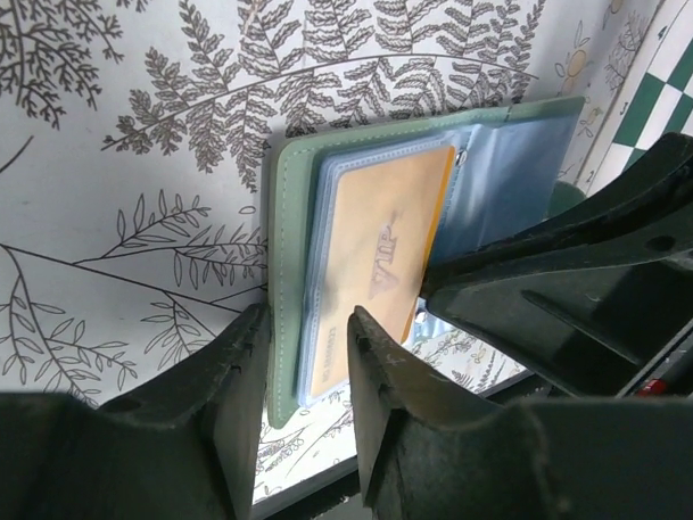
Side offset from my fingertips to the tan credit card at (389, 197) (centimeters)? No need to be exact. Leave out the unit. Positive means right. +3
